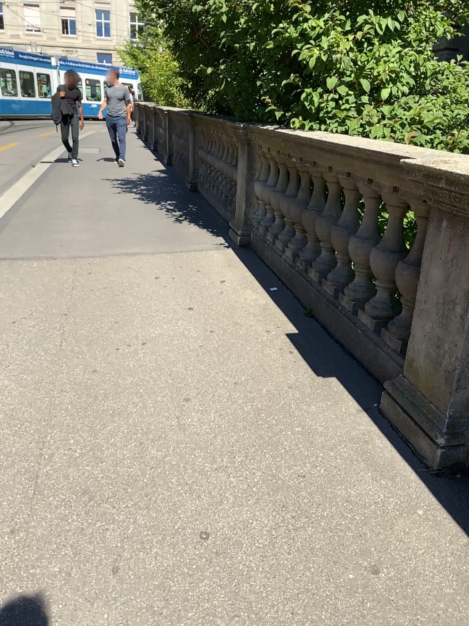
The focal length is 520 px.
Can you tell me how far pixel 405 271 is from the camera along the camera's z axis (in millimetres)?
2367

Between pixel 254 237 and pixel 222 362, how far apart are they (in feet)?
6.71

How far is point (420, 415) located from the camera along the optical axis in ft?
6.62

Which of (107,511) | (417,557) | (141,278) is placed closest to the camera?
(417,557)

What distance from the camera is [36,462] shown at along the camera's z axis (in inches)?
77.2

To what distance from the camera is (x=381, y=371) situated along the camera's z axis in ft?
7.82

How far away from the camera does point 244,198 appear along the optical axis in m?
4.76

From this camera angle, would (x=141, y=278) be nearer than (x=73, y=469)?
No

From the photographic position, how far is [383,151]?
2.25m

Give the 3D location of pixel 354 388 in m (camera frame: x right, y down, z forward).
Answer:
(0.56, 0.37, 2.48)

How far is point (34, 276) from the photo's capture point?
3930mm

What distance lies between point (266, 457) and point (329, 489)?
0.91 feet

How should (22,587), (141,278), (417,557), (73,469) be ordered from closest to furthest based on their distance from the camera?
(22,587) < (417,557) < (73,469) < (141,278)

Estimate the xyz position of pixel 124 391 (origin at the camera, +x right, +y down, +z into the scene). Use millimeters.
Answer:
(-521, 376, 2445)

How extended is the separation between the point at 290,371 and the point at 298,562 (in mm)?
1193

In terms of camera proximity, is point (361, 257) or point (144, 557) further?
point (361, 257)

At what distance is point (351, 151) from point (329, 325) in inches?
41.3

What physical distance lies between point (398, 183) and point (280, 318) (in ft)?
4.30

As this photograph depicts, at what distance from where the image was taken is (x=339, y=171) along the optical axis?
2.79 meters

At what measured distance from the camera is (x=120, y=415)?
88.8 inches

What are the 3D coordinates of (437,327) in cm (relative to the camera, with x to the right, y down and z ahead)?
(75, 6, 193)

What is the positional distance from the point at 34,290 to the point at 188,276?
1101 mm

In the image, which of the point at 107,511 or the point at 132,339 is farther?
the point at 132,339
